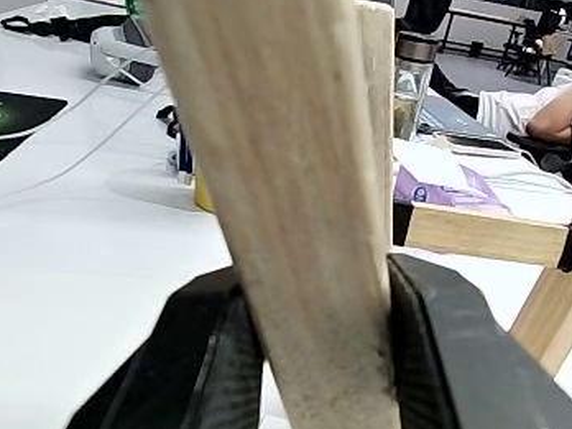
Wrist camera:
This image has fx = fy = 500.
The range from the camera to point (96, 74) is 98.4 centimetres.
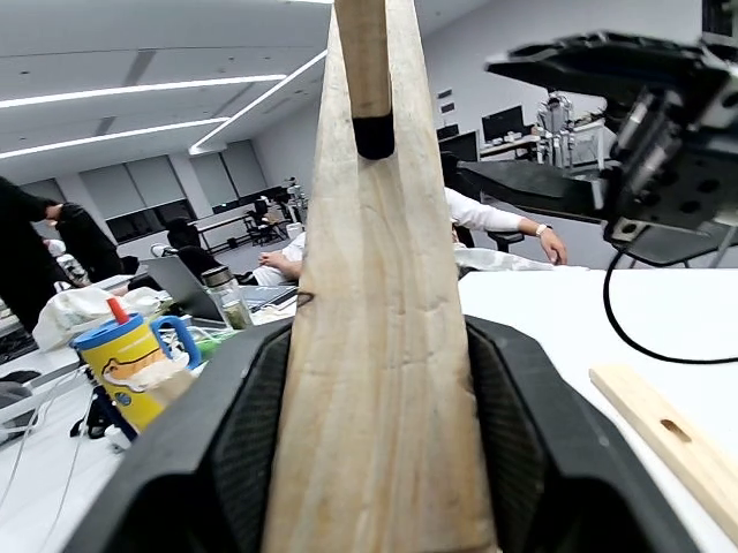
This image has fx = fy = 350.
The range from the camera to point (638, 209) is 15.3 centimetres.
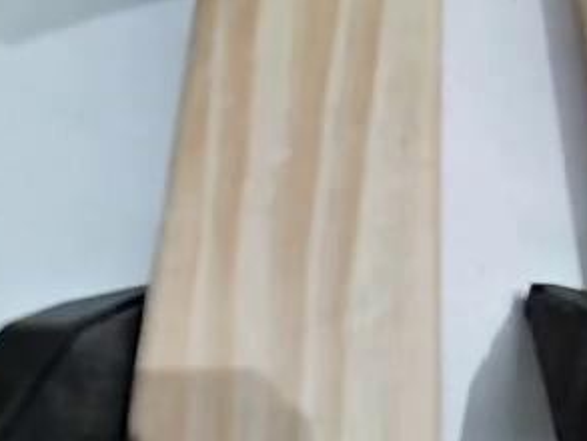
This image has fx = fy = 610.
The range from the camera to point (201, 417) is 7.4 centimetres.
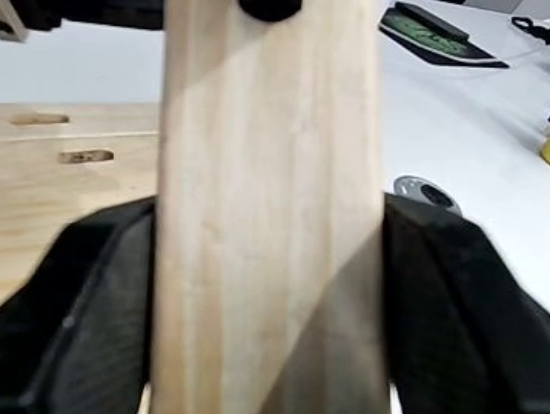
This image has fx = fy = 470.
The range from the camera to point (22, 230) is 19.5 centimetres.
